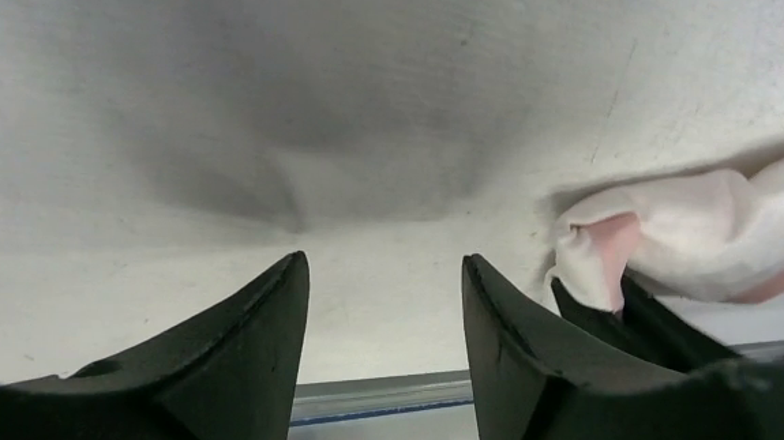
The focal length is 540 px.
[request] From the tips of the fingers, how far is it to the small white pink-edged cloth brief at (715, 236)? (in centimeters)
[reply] About 11.2 centimeters.
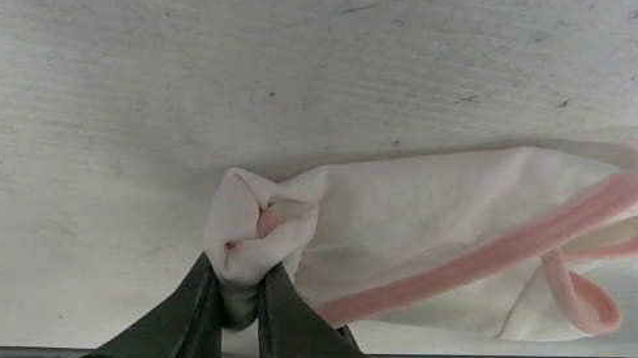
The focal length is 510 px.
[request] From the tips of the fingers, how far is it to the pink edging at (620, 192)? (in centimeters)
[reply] About 11.6 centimeters.
